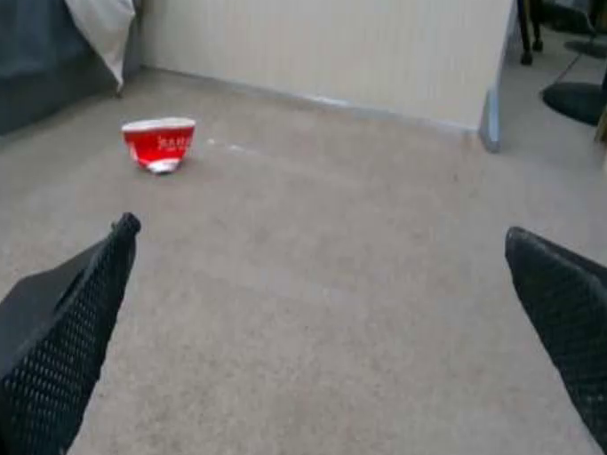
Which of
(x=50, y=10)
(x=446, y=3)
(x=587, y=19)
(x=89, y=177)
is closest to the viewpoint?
(x=89, y=177)

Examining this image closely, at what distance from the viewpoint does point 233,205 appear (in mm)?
885

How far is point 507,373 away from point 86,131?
103.3 centimetres

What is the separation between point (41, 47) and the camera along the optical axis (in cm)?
106.3

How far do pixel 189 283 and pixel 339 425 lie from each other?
0.300 metres

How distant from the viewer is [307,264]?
753 mm

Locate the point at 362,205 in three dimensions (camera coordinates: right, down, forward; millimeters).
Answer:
(124, -33, 934)

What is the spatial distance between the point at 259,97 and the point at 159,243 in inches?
29.28

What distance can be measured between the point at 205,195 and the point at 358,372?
475mm

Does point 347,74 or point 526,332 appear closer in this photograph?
point 526,332

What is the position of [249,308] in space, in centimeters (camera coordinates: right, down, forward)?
(-8.1, 9.2, 64.8)

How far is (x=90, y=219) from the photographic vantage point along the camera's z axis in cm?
80.2

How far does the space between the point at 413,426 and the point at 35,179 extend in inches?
32.79

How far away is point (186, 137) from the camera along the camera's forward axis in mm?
983

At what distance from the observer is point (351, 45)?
1378 mm

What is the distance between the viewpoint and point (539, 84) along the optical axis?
6.265 ft

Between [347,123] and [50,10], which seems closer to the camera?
[50,10]

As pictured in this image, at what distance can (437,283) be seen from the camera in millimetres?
742

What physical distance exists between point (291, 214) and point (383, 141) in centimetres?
45.5

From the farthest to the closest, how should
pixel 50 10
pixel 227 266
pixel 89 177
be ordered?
pixel 50 10, pixel 89 177, pixel 227 266

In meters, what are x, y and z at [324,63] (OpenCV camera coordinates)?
(0.067, -0.392, 1.413)

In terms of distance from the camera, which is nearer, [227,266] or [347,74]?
[227,266]

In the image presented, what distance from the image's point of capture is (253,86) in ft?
4.891
